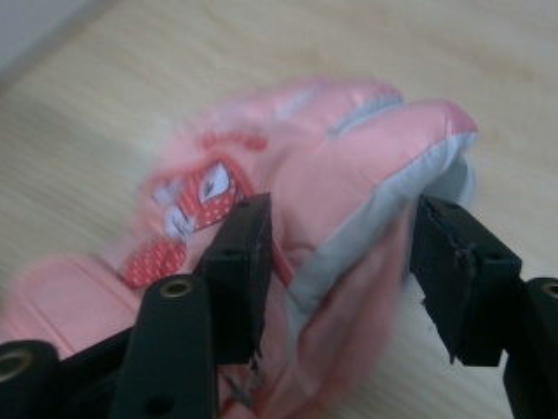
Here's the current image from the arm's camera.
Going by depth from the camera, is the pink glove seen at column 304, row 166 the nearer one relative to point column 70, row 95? Yes.
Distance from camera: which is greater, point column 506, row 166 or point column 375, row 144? point column 506, row 166
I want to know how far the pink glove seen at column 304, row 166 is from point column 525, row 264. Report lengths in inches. 5.9
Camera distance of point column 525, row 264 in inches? 7.3
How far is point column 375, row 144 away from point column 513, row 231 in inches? 5.4
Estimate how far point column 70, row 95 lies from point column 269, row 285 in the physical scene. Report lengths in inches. 8.1
